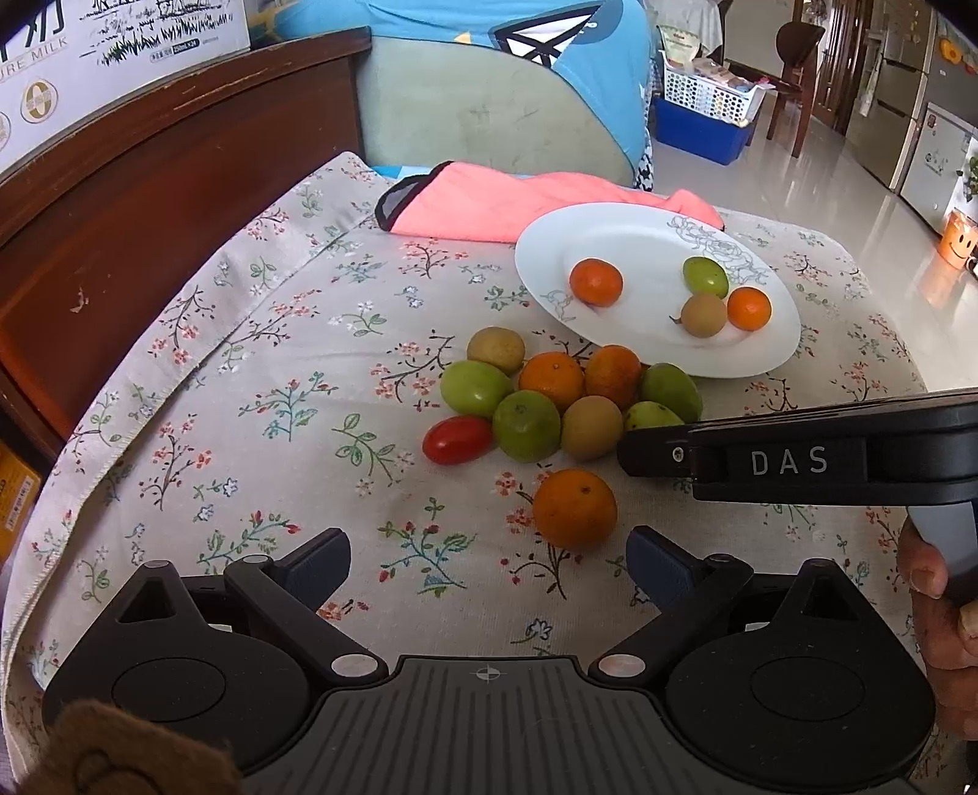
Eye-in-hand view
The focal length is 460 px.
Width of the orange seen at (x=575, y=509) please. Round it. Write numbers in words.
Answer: Three centimetres
